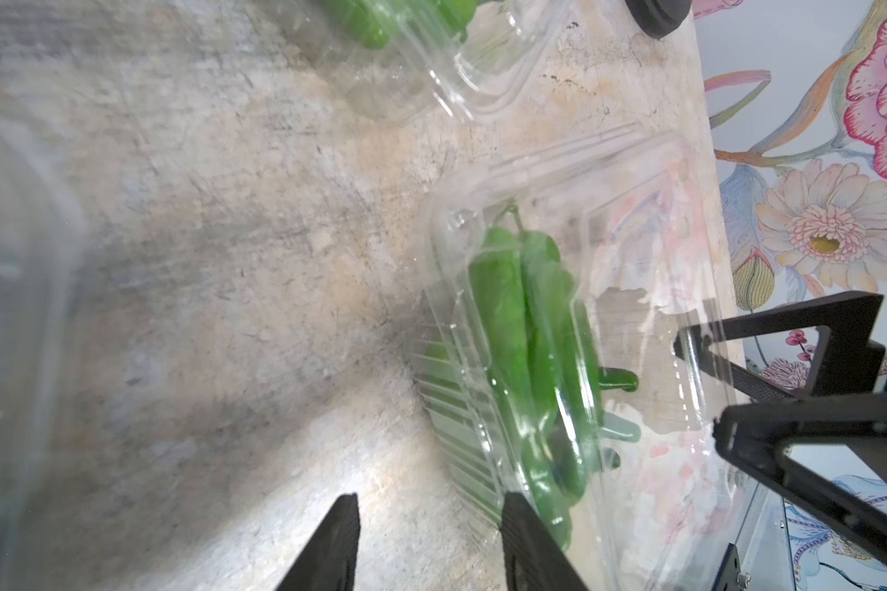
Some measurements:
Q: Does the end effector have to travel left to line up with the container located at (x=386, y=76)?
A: Yes
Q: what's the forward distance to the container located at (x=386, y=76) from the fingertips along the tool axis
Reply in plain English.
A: Still 10.3 cm.
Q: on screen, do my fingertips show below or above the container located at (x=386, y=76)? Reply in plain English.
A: In the photo, the fingertips are below the container located at (x=386, y=76).
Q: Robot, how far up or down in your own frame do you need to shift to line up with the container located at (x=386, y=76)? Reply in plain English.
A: Go 10.2 cm up.
